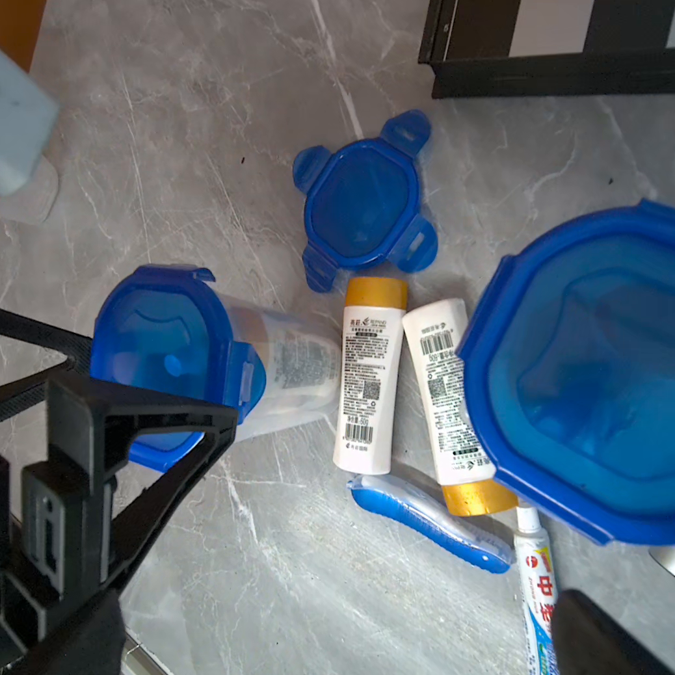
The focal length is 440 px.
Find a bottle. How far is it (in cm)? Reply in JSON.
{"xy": [373, 296], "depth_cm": 28.2}
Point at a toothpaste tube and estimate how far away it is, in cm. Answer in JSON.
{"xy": [538, 586], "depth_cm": 24.2}
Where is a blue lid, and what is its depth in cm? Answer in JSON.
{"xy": [651, 350], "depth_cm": 11.6}
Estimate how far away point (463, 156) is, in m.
0.283
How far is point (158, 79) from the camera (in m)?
0.402
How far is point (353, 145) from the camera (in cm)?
30.8
